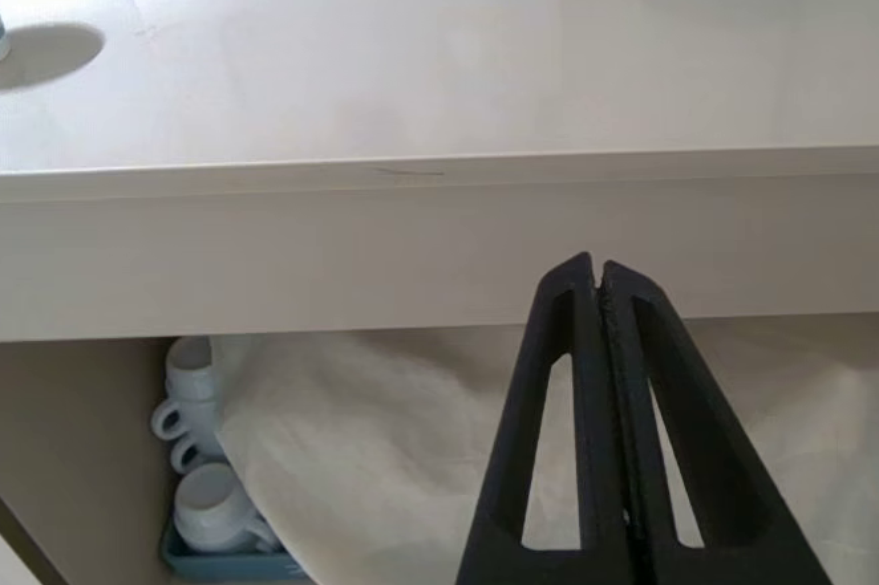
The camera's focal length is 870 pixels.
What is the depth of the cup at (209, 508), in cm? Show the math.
True size ≈ 7.9 cm
Edge pixels: (188, 474), (237, 551)
Size in pixels = √((237 − 188)² + (551 − 474)²) = 91 px
Distance from the camera = focal length × true size / size in pixels = 870 × 7.9 / 91 = 75.5 cm
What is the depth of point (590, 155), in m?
0.360
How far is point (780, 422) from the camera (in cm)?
64.5
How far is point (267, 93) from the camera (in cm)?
40.4
